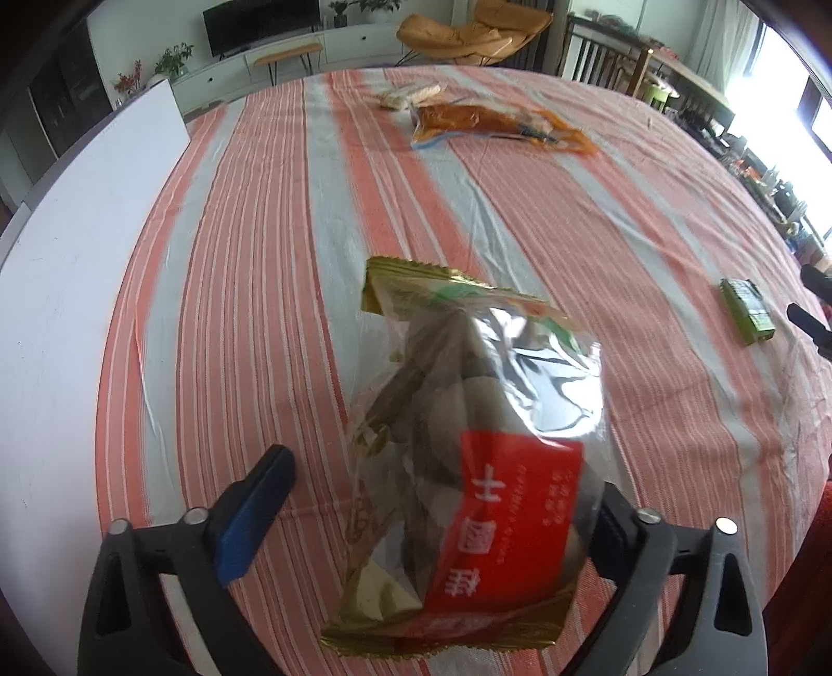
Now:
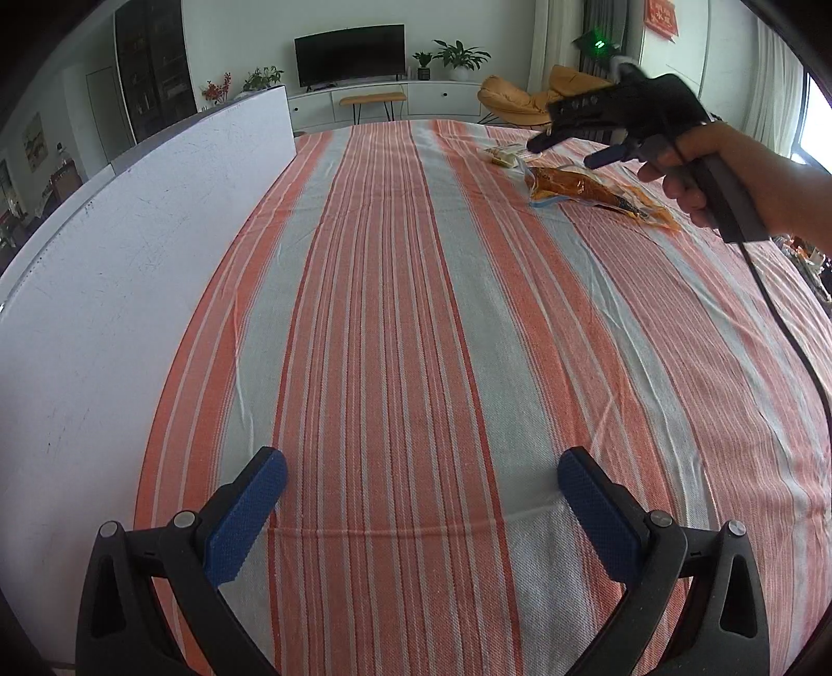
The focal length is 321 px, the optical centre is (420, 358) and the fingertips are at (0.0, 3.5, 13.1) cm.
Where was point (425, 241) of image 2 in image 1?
[295, 212]
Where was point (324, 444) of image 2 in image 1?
[213, 442]
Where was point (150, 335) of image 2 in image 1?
[73, 375]
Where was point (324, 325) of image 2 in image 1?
[204, 325]
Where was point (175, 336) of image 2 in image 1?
[95, 366]
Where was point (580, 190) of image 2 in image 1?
[474, 122]
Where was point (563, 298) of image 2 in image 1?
[437, 248]
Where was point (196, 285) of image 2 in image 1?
[103, 311]
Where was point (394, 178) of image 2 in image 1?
[276, 147]
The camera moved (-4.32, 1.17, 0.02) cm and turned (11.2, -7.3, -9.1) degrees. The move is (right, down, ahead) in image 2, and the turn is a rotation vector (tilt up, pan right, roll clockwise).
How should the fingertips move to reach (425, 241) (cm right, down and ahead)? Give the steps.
Same point in image 1: (295, 212)
Lens distortion: too large to triangulate
Depth ~ 19.1 cm
Right of the camera ~ 0.3 cm
Down from the camera ~ -7.3 cm
From the fingertips = (right, down, depth) - fingertips = (0.3, -7.3, 19.1) - (0.0, 3.5, 13.1) = (0.3, -10.8, 6.0) cm
Between the fingers? no
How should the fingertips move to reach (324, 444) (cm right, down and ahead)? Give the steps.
Same point in image 1: (213, 442)
Lens distortion: too large to triangulate
Depth ~ 11.5 cm
Right of the camera ~ -3.7 cm
Down from the camera ~ 3.3 cm
From the fingertips = (right, down, depth) - fingertips = (-3.7, 3.3, 11.5) - (0.0, 3.5, 13.1) = (-3.7, -0.2, -1.6) cm
Between the fingers? maybe
